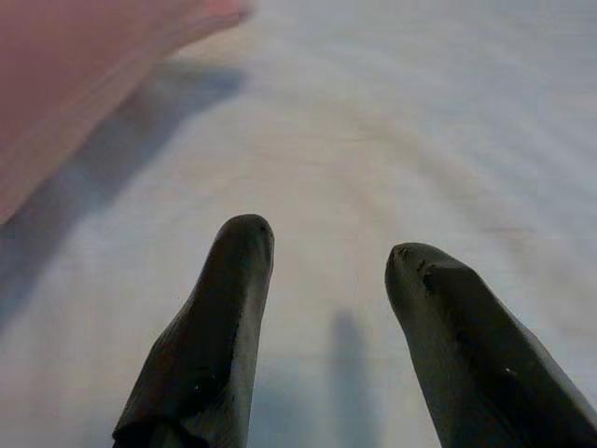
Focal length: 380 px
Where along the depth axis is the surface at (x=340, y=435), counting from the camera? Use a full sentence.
From the lens, the surface at (x=340, y=435) is about 12.6 cm away.
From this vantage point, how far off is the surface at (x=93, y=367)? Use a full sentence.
The estimated depth of the surface at (x=93, y=367) from the camera is 12.5 cm.
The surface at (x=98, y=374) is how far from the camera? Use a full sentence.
Along the camera's viewing axis, the surface at (x=98, y=374) is 12.4 cm out.
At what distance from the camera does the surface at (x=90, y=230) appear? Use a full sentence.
The camera depth at the surface at (x=90, y=230) is 15.0 cm.
